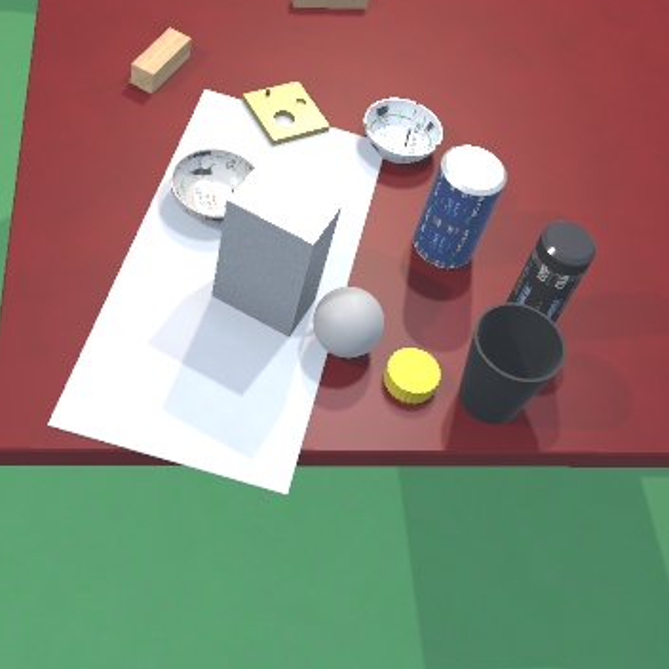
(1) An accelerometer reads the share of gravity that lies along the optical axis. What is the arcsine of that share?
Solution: 54°
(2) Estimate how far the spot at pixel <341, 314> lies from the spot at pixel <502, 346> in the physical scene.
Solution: 16.2 centimetres
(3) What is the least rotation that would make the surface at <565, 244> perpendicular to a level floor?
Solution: 89°
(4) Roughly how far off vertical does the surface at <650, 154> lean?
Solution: 90°
